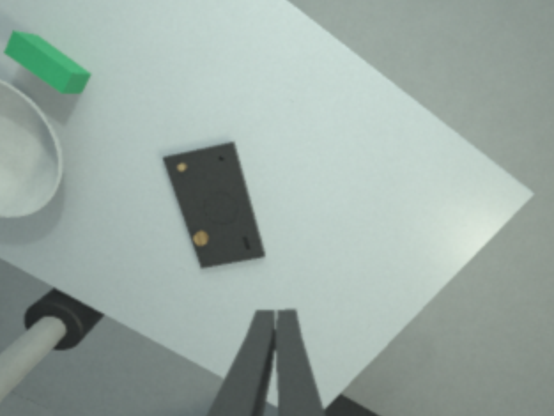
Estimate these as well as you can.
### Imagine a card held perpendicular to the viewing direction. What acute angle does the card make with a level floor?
20 degrees

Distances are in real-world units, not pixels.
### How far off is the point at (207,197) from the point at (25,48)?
25.0 centimetres

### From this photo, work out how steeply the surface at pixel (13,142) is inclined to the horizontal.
0 degrees

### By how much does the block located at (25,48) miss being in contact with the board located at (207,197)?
12.0 centimetres

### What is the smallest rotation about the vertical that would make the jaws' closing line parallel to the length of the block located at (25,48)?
38 degrees

